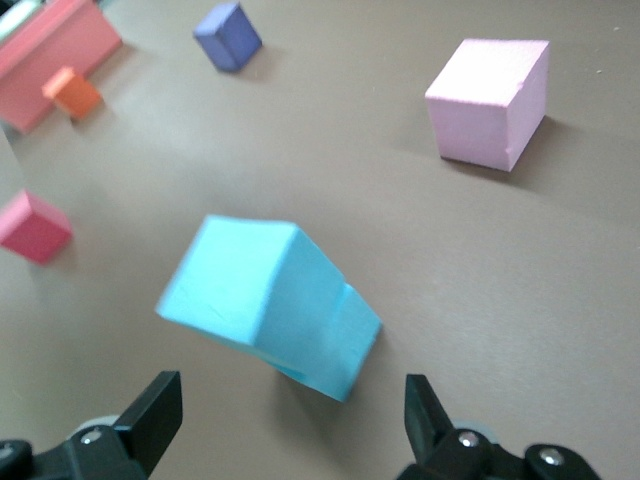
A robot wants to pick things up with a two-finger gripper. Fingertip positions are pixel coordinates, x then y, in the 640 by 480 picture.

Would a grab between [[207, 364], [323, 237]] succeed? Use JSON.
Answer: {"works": true}

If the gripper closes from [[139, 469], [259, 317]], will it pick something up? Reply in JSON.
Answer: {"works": false, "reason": "finger_hits_object"}

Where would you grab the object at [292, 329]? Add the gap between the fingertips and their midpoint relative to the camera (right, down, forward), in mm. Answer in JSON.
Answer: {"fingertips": [[208, 372], [309, 230]], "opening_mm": 88, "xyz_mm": [-31, 29, 199]}

